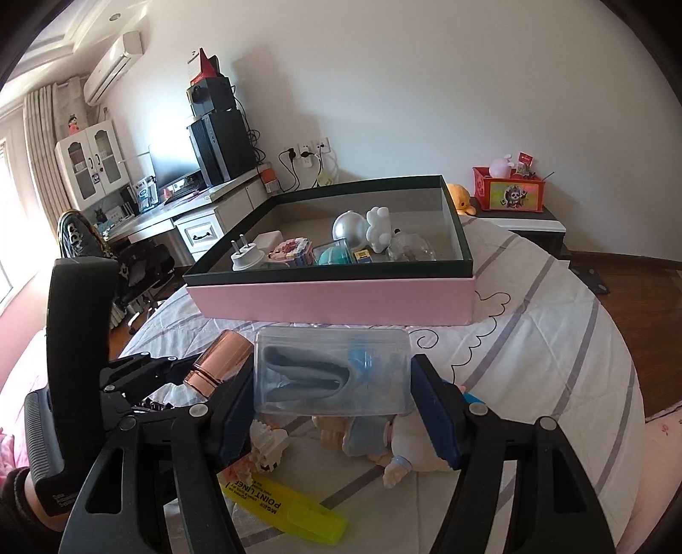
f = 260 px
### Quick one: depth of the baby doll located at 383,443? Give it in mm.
about 117mm

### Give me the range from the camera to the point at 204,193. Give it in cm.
about 108.0cm

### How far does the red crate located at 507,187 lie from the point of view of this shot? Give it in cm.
about 92.1cm

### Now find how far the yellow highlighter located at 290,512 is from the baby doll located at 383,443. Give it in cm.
about 6.4cm

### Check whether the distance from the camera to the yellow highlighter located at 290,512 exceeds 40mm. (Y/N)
Y

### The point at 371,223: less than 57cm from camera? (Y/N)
Y

